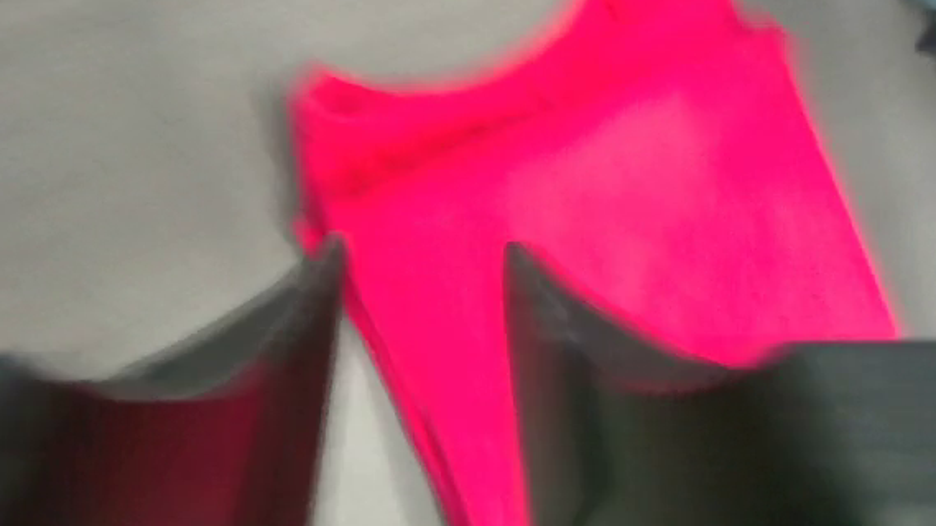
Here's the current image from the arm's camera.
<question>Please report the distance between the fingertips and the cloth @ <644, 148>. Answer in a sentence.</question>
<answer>Measured at the fingertips, my distance to the cloth @ <644, 148> is 0.174 m.</answer>
